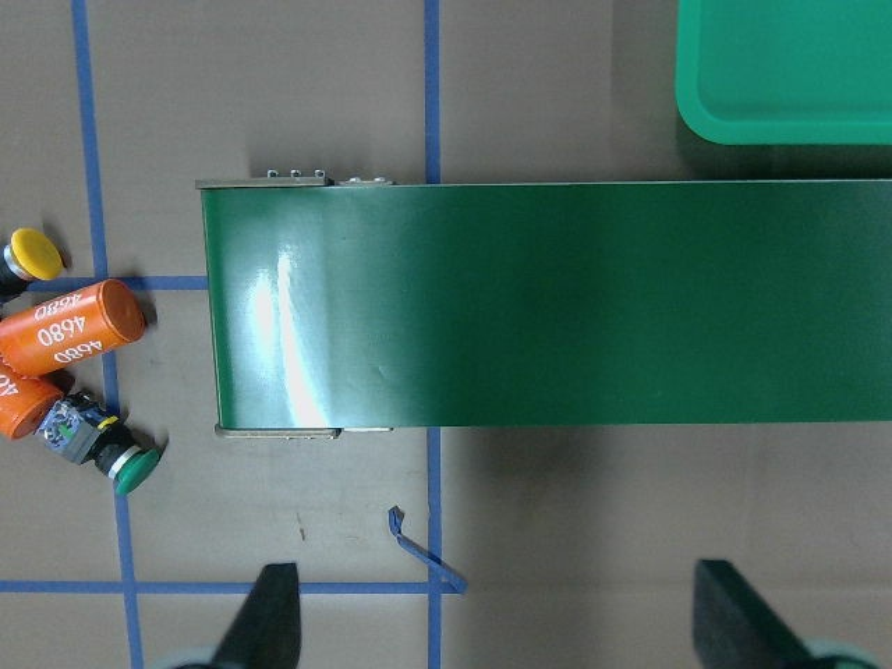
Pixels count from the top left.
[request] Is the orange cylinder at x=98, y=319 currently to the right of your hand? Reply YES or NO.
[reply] NO
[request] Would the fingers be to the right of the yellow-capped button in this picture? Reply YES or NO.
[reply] YES
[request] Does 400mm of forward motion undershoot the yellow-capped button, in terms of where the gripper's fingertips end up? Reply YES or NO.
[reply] NO
